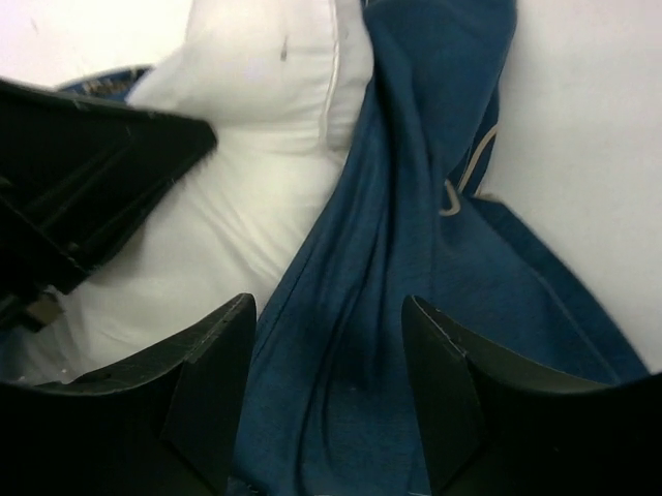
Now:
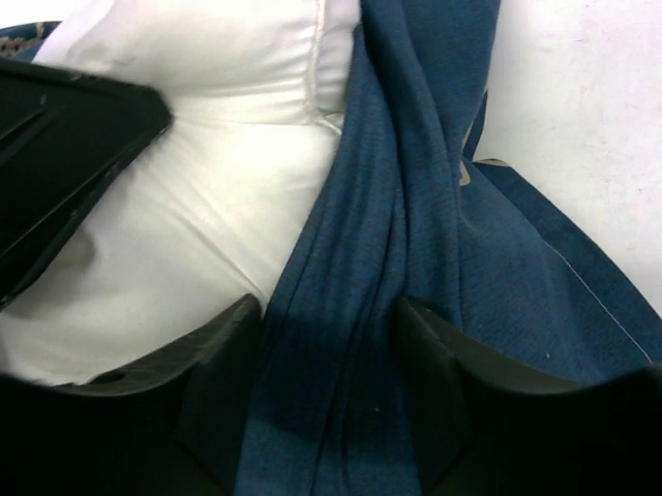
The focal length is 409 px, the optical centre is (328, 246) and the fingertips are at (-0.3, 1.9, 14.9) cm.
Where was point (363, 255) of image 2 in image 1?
[350, 262]
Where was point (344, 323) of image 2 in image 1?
[330, 315]
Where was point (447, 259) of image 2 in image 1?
[421, 272]
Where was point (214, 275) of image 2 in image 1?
[235, 267]
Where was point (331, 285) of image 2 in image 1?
[323, 284]
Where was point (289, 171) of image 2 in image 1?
[300, 191]
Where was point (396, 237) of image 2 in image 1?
[378, 250]
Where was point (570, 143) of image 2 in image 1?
[562, 182]
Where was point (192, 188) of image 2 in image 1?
[225, 198]
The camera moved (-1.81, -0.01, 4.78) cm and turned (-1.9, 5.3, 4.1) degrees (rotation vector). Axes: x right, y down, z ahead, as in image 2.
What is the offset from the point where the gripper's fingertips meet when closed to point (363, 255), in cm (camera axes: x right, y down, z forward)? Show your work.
Match in image 1: (350, 262)
Lens distortion: small
Without the rotation = (350, 262) rotated by (1.9, -5.3, -4.1) degrees = (313, 248)
Shift in x = 313 − 363 = -50 px
Pixels from centre = 313 − 328 = -15 px
Depth = (focal length × move right − pixels from centre × move ahead) / shift = (409 × (-1.81) − (-15) × 4.78) / (-50) = (-740.29 − (-71.7)) / (-50) = -668.59 / (-50) = 13.4 cm
Right of the camera = (x − centre x) × depth / focal length = (363 − 328) × 13.4 / 409 = 1.1 cm
Down from the camera = (y − centre y) × depth / focal length = (255 − 246) × 13.4 / 409 = 0.3 cm
Offset = (right, down, depth) − fingertips = (1.1, 0.3, 13.4) − (-0.3, 1.9, 14.9) = (1.4, -1.6, -1.5) cm
If I closed now, would that point be between the fingertips? no
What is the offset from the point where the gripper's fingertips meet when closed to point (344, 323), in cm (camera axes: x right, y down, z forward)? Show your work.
Match in image 1: (330, 315)
Lens distortion: small
Without the rotation = (330, 315) rotated by (1.9, -5.3, -4.1) degrees = (297, 302)
Shift in x = 297 − 344 = -47 px
Pixels from centre = 297 − 328 = -31 px
Depth = (focal length × move right − pixels from centre × move ahead) / shift = (409 × (-1.81) − (-31) × 4.78) / (-47) = (-740.29 − (-148.18)) / (-47) = -592.11 / (-47) = 12.6 cm
Right of the camera = (x − centre x) × depth / focal length = (344 − 328) × 12.6 / 409 = 0.5 cm
Down from the camera = (y − centre y) × depth / focal length = (323 − 246) × 12.6 / 409 = 2.4 cm
Offset = (right, down, depth) − fingertips = (0.5, 2.4, 12.6) − (-0.3, 1.9, 14.9) = (0.8, 0.5, -2.3) cm
If I closed now, would that point be between the fingertips? maybe
